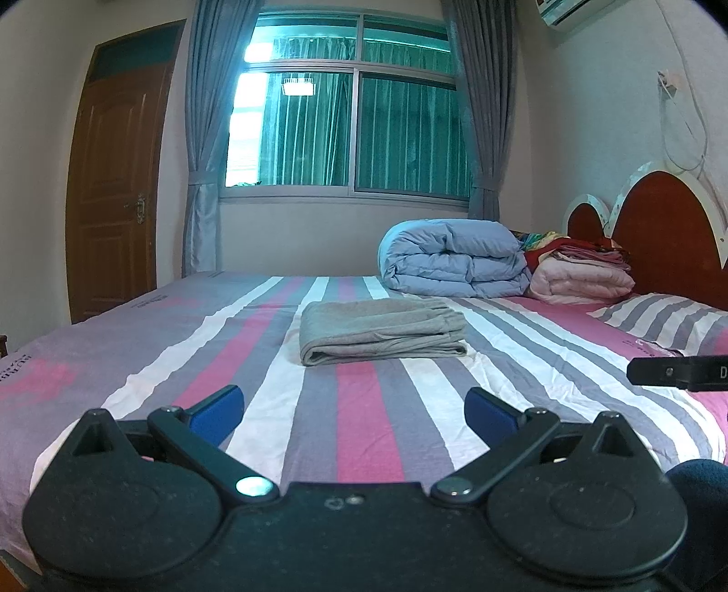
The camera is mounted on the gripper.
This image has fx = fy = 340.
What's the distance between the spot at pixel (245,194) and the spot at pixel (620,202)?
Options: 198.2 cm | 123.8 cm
198.2 cm
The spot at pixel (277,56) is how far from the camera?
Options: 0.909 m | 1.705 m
1.705 m
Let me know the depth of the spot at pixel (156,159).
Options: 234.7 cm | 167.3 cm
167.3 cm
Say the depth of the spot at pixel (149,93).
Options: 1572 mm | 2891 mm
1572 mm
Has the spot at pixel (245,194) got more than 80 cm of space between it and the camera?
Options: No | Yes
Yes
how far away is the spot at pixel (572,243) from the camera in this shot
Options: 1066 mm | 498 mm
1066 mm
